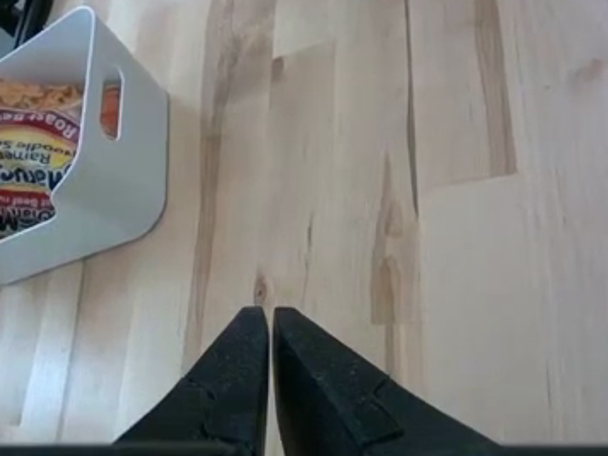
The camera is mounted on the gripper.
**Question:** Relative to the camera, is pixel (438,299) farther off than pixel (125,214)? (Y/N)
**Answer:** N.

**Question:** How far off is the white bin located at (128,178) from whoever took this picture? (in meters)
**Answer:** 0.320 metres.

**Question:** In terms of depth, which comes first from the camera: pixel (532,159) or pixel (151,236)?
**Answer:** Pixel (532,159).

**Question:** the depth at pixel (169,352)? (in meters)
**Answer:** 0.308 metres.

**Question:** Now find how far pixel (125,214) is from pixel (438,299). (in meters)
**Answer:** 0.187 metres.

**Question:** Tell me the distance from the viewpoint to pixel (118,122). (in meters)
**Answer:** 0.331 metres.

